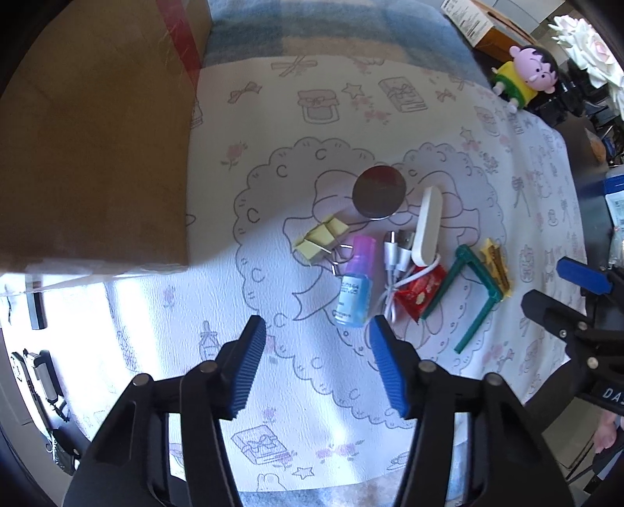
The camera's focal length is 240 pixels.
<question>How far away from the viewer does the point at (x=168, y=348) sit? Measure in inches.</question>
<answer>5.5 inches or so.</answer>
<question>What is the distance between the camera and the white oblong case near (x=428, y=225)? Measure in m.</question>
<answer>0.147 metres from the camera.</answer>
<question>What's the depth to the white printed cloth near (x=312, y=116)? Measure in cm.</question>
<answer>About 15.9 centimetres from the camera.</answer>
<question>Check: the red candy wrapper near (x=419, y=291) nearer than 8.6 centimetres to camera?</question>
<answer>no</answer>
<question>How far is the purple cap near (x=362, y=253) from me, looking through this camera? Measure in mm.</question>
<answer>About 144 millimetres from the camera.</answer>
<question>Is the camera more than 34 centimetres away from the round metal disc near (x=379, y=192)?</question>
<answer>no</answer>
